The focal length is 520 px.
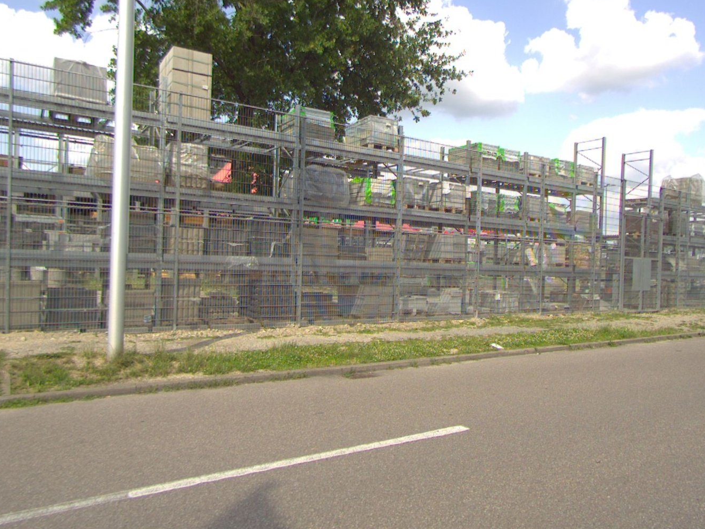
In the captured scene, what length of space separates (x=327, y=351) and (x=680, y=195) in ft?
61.2

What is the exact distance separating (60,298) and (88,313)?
498mm

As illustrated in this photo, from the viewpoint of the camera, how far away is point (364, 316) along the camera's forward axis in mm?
11843

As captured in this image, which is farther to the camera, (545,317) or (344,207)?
(545,317)

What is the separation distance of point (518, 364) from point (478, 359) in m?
0.68

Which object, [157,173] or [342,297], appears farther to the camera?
[342,297]

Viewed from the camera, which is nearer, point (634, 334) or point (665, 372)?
point (665, 372)

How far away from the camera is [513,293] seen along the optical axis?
596 inches

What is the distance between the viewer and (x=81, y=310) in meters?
8.74

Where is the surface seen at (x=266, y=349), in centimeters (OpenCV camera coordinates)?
(-130, 124, 791)

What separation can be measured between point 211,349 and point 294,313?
305 centimetres

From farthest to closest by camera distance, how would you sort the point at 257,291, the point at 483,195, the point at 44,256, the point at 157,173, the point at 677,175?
the point at 677,175 → the point at 483,195 → the point at 257,291 → the point at 157,173 → the point at 44,256

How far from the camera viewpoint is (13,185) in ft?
30.4

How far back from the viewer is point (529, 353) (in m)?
9.21

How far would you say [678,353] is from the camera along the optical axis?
9.62m

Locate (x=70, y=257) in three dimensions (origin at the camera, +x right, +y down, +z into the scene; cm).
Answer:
(-482, -11, 890)

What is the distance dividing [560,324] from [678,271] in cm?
1013

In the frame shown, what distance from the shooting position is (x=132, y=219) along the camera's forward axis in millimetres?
9245

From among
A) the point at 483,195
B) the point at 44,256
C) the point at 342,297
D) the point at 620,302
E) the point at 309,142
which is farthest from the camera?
the point at 620,302

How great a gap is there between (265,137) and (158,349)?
525cm

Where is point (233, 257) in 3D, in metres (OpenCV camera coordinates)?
(-2.36, -0.13, 10.35)

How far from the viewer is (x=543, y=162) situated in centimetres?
1580

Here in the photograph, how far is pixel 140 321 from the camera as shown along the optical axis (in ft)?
30.7
